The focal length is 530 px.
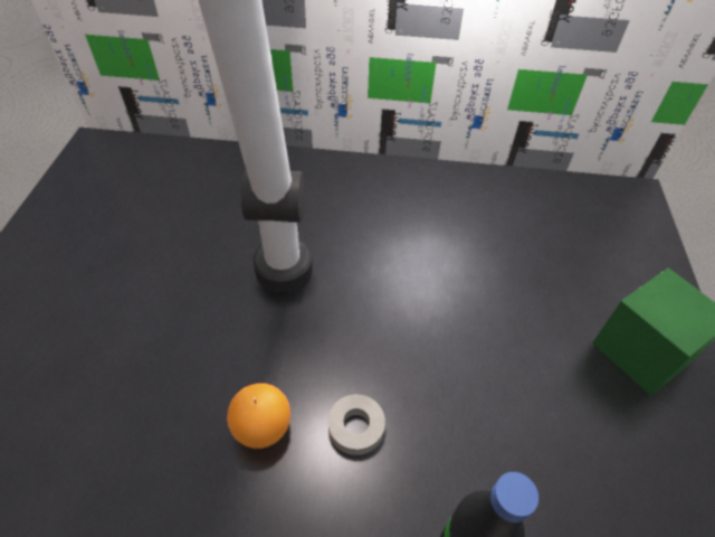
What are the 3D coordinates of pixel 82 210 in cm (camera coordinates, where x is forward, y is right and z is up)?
(86.7, -45.3, 9.5)

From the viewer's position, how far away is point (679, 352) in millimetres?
611

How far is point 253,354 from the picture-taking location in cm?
70.4

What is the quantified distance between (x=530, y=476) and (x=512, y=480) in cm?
26.1

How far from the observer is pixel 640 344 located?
65.4 centimetres

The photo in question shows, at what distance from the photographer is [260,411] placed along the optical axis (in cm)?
58.4

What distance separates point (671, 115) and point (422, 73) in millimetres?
428

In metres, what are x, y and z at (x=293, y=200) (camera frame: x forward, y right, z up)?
(0.646, -0.079, 0.083)

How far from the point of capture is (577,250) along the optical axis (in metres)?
0.836

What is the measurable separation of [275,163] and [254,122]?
0.072 metres

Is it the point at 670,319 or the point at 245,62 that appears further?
the point at 670,319

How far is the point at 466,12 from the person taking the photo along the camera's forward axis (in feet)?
2.632

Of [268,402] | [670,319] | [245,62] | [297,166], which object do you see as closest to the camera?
[245,62]

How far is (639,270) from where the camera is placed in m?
0.813

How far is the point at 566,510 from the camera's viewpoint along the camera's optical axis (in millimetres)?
587

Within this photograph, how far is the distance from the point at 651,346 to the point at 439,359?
25.8 cm

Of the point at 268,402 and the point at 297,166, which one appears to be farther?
the point at 297,166

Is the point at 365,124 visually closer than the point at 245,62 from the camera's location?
No

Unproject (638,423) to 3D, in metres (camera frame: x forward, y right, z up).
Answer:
(0.654, 0.348, -0.192)

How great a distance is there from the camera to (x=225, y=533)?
565 millimetres

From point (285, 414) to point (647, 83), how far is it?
765 mm

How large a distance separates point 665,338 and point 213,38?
58.1cm

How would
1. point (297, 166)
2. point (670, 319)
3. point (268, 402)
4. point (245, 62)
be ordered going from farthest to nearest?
point (297, 166) > point (670, 319) > point (268, 402) > point (245, 62)
